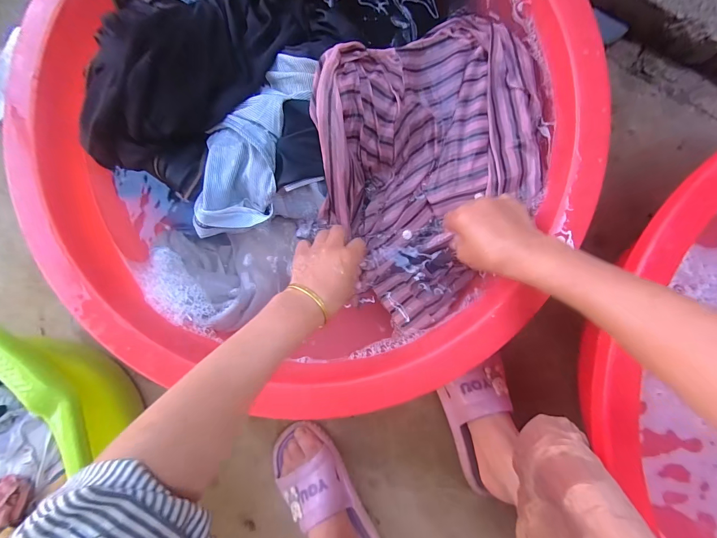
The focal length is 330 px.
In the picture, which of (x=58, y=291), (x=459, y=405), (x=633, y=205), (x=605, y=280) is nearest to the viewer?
(x=605, y=280)

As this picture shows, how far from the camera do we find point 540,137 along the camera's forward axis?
0.400 m

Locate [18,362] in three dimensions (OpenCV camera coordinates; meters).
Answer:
(-0.362, 0.100, 0.347)

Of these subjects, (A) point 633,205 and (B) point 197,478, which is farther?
(A) point 633,205

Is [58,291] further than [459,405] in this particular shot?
No

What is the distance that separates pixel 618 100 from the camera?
534 millimetres

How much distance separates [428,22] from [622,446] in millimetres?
524

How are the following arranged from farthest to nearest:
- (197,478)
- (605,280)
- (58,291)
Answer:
1. (58,291)
2. (605,280)
3. (197,478)

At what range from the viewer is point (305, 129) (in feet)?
1.190

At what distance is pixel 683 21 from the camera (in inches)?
19.47

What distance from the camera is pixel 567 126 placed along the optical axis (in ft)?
1.246

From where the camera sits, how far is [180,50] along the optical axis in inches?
13.22

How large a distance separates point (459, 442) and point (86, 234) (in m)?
0.581

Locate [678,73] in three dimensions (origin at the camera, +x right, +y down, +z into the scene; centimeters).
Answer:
(53.5, -32.7, 54.5)

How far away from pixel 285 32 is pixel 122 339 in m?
0.396

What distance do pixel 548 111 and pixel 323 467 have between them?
56.8 centimetres

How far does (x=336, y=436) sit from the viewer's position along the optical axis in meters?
0.526

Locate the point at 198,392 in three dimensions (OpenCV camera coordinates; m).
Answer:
(-0.118, 0.091, 0.241)

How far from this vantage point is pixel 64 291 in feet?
1.224

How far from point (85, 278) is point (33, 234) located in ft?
0.249

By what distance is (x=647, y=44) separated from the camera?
54.3cm

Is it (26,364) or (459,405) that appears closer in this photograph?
(26,364)

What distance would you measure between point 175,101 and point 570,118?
444 millimetres
